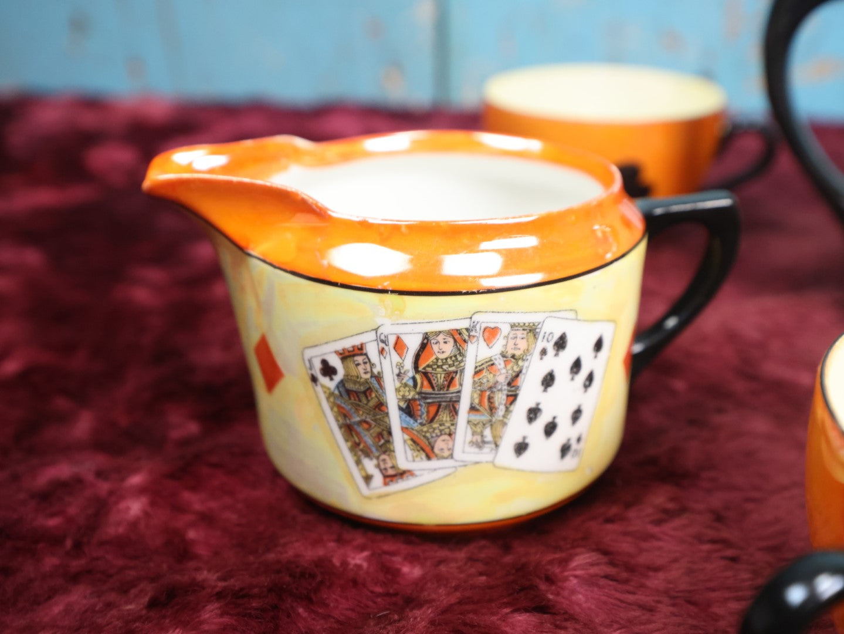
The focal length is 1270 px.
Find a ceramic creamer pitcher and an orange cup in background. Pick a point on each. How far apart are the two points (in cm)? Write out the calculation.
Ceramic creamer pitcher: at (439, 312), depth ≈ 25.6 cm
Orange cup in background: at (626, 119), depth ≈ 39.7 cm
Difference across the image ≈ 8.6 cm
Depth difference = 39.7 − 25.6 = 14.1 cm
Distance = √(difference across the image² + depth difference²) = √(8.6² + 14.1²) = 16.5 cm
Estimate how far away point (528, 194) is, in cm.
32.6
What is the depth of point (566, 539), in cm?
28.6
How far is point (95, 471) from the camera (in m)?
0.310
